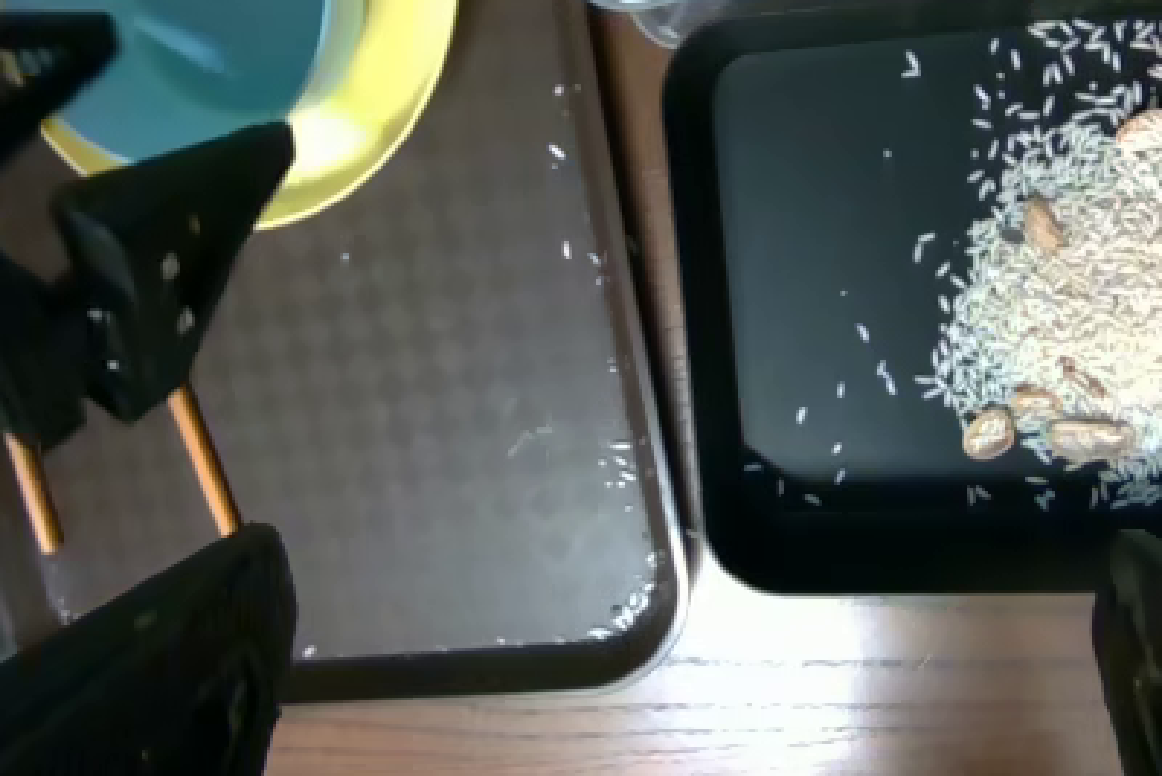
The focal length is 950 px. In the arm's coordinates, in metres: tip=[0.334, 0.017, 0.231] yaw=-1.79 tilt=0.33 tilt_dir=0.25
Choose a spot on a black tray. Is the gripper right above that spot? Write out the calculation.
Black tray: pixel (803, 210)
Going straight down, the gripper lands at: (792, 272)
Gap right in the picture ≈ 0.003 m
Gap up in the picture ≈ 0.021 m
Picture right, in the arm's axes = (cos(yaw), sin(yaw)) = (cos(-1.79), sin(-1.79)) = (-0.217, -0.976)
Picture up, in the arm's axes = (-sin(yaw), cos(yaw)) = (0.976, -0.217)
Move = gap right × picture right + gap up × picture up = 0.003 × (-0.217, -0.976) + 0.021 × (0.976, -0.217) = (0.020, -0.007) m
Goal = tip + move = (0.334, 0.017) + (0.020, -0.007) = (0.354, 0.010) m
Distance to move = √(0.020² + (-0.007)²) = 0.021 m
Lined up (within 0.02 m)? 0.021 ≥ 0.02, so no
